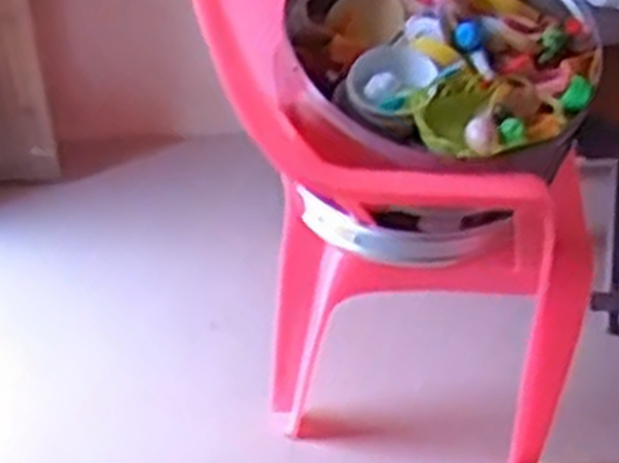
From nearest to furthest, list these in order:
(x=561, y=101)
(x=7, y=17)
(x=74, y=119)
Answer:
(x=561, y=101) → (x=7, y=17) → (x=74, y=119)

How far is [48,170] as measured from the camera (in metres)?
2.049

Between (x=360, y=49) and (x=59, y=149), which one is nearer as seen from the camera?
(x=360, y=49)

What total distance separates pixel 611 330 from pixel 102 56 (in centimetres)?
99.9

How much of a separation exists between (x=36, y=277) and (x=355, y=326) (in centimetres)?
76.2

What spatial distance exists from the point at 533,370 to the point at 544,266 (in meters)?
0.222

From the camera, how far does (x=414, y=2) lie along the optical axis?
1394 millimetres

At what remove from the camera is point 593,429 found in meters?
1.818

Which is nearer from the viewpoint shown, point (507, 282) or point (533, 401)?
point (507, 282)

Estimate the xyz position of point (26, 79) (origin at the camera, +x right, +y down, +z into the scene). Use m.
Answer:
(-0.504, -0.273, 1.901)

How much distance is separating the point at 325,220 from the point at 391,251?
0.094 meters

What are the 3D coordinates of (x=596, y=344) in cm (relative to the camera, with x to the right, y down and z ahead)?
(48.0, 19.0, 184.1)

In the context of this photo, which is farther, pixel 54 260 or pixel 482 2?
pixel 54 260

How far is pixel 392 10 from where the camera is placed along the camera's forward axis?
1.378 m

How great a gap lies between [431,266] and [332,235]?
13.5cm

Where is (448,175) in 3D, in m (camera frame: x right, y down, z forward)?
(0.153, -0.062, 1.203)

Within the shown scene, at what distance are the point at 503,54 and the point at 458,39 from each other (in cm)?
6.2

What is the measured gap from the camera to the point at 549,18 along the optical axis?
1.380m

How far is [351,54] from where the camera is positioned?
4.390ft

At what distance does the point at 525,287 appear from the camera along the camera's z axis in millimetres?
1393

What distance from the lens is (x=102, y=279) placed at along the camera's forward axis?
6.414 feet

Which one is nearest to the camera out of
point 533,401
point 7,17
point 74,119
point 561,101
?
point 561,101

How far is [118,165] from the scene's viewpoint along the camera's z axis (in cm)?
207.5
